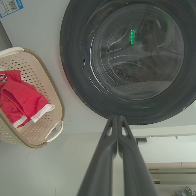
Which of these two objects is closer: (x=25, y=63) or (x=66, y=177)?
(x=25, y=63)

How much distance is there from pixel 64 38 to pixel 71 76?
11.9 centimetres

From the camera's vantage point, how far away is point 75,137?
909 millimetres

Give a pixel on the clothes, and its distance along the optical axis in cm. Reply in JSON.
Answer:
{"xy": [19, 98], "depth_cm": 40.5}

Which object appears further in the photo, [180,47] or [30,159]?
[30,159]

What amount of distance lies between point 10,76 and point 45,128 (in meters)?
0.195

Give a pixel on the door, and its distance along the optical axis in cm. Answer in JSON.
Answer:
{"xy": [139, 60], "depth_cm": 47.9}

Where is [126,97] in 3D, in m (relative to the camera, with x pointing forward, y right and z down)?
(0.509, 0.114, -0.003)

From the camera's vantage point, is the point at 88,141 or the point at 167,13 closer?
the point at 167,13

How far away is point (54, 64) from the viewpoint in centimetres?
50.5

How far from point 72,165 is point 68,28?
76.5 cm

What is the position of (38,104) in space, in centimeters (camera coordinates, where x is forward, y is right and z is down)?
(45.4, -18.7, 2.0)

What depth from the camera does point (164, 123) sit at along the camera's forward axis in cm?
50.3

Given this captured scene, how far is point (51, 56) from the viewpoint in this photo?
1.626 ft

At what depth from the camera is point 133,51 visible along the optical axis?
47.4 cm

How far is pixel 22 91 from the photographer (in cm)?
41.0

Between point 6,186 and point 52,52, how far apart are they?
0.474 meters

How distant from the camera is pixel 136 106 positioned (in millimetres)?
489

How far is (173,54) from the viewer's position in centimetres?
41.4
